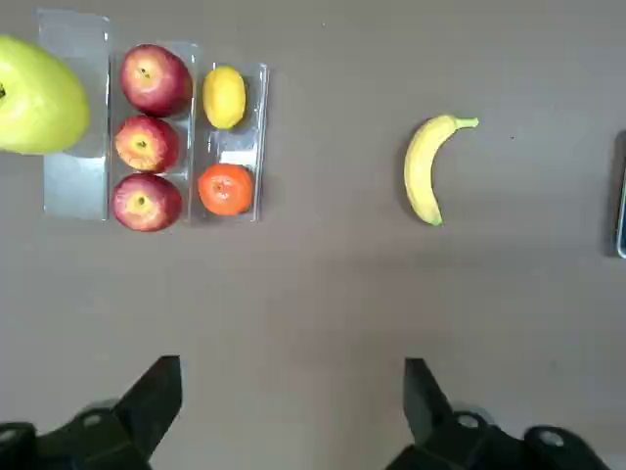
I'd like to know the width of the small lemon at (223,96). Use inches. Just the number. 2.3
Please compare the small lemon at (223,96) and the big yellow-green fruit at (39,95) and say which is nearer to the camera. big yellow-green fruit
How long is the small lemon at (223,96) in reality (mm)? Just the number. 84
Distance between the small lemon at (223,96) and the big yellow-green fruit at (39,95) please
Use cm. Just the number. 21.1
